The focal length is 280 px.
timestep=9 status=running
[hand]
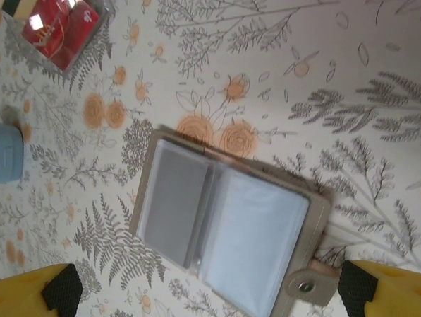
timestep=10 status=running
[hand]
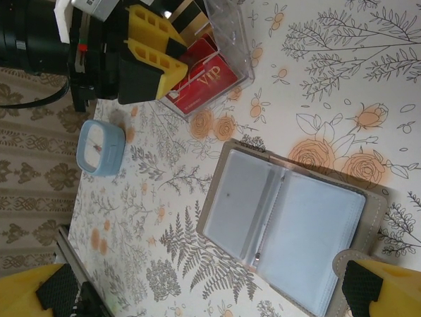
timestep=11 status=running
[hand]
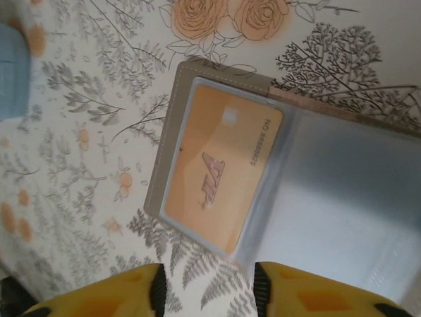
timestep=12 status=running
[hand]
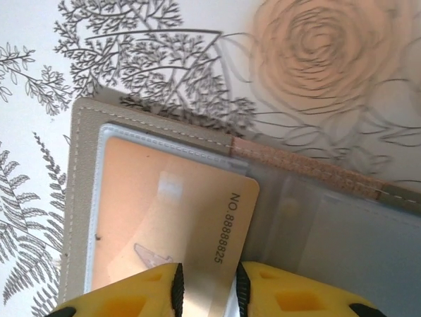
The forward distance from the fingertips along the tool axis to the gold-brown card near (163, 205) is 0.8 centimeters.
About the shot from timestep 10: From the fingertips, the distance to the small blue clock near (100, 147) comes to 40.9 centimeters.
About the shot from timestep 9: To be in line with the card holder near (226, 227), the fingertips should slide 1.4 centimeters to the right.
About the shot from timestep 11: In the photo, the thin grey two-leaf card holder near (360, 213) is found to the right of the gripper.
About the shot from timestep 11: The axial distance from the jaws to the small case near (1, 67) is 18.4 centimeters.
